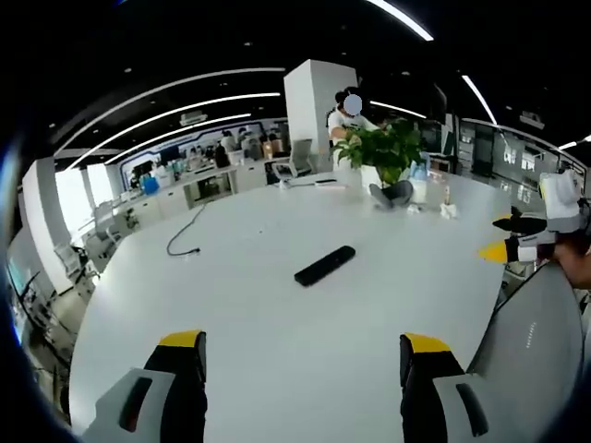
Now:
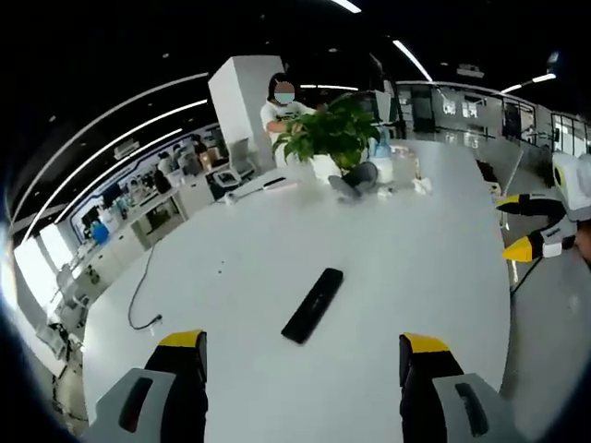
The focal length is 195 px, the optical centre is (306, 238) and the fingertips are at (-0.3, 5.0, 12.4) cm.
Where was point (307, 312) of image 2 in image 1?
[321, 267]
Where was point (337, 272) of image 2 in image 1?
[351, 250]
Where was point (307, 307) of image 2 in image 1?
[321, 265]
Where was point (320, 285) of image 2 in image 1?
[336, 254]
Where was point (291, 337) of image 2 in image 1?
[300, 280]
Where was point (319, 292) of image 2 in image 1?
[335, 257]
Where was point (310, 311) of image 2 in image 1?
[324, 266]
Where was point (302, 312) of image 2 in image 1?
[315, 266]
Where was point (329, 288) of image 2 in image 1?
[342, 257]
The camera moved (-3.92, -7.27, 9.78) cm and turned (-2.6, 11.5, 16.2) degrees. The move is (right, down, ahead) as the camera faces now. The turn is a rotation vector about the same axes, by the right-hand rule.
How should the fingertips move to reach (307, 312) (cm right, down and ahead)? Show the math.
In image 1: (321, 267)
Lens distortion: small
Corrected for the turn = (321, 267) rotated by (2.6, -11.5, -16.2) degrees = (289, 258)
Disparity in y = 258 - 312 = -54 px
Pixels from centre = 258 - 238 = 20 px
Depth = (focal length * move down - pixels from centre * move ahead) / disparity = (195 * (-7.27) - 20 * 9.78) / (-54) = (-1417.65 - 195.6) / (-54) = -1613.25 / (-54) = 29.9 cm
Right of the camera ~ 0.3 cm
Down from the camera ~ 12.0 cm
From the fingertips = (right, down, depth) - fingertips = (0.3, 12.0, 29.9) - (-0.3, 5.0, 12.4) = (0.6, 7.0, 17.5) cm
Would the fingertips close on that exact spot? no
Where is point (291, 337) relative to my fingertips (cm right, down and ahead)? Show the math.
In image 1: (300, 280)
Lens distortion: too large to triangulate
Depth ~ 26.1 cm
Right of the camera ~ -2.2 cm
Down from the camera ~ 14.6 cm
From the fingertips = (right, down, depth) - fingertips = (-2.2, 14.6, 26.1) - (-0.3, 5.0, 12.4) = (-1.9, 9.6, 13.7) cm
Would the fingertips close on that exact spot? no
